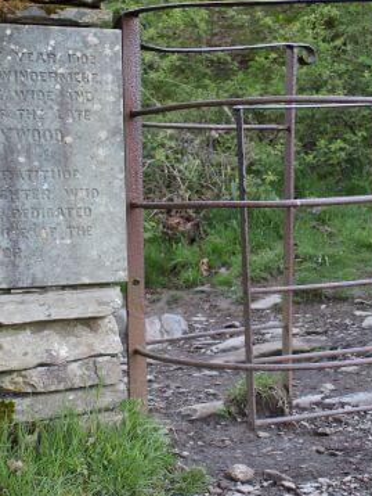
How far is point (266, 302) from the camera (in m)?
7.551
